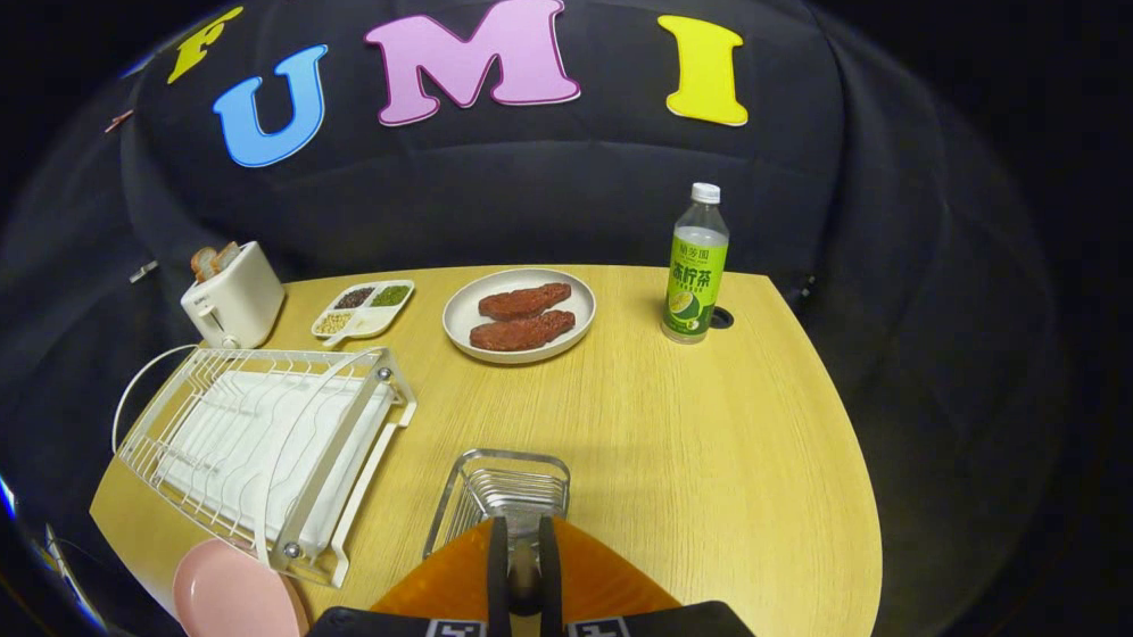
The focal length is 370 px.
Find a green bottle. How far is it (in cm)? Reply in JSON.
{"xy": [702, 236], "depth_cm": 32.0}
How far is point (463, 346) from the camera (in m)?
0.416
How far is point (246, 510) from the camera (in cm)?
28.3
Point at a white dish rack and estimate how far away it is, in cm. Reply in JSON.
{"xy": [257, 440], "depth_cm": 35.2}
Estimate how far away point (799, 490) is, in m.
0.253
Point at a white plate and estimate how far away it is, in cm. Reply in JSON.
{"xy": [520, 278], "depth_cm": 52.8}
